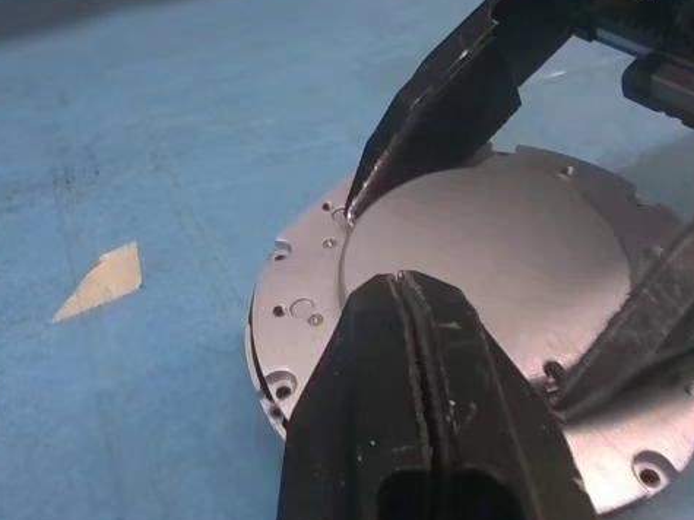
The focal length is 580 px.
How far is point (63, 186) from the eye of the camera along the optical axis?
225 millimetres

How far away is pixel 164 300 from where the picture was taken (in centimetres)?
17.2

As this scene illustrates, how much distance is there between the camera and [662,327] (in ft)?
0.28

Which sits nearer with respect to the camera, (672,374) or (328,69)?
(672,374)

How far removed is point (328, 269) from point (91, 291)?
0.09 metres

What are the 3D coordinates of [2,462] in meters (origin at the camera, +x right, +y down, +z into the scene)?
(-0.083, 0.049, 0.137)

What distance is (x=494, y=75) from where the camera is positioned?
13.1 cm

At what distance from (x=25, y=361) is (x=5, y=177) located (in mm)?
111

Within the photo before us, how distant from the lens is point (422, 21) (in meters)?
0.30

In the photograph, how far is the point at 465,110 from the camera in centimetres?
13.1

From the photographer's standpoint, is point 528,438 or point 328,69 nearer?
point 528,438

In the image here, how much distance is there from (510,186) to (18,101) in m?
0.27

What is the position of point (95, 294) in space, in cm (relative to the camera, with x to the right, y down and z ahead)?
(-7.8, 1.1, 17.7)

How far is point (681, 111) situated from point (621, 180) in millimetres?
18

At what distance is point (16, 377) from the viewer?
0.16 metres

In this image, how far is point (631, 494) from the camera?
0.09 metres

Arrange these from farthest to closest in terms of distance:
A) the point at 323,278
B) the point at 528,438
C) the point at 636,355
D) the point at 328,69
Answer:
the point at 328,69 > the point at 323,278 > the point at 636,355 > the point at 528,438

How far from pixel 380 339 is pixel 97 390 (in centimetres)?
10.5

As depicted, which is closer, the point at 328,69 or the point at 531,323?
the point at 531,323

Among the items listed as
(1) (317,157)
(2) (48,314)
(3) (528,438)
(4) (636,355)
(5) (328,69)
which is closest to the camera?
(3) (528,438)

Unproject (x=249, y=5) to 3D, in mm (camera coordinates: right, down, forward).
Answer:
(-61, -159, 352)

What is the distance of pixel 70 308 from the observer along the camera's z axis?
173 mm

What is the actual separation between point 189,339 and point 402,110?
8.5 centimetres
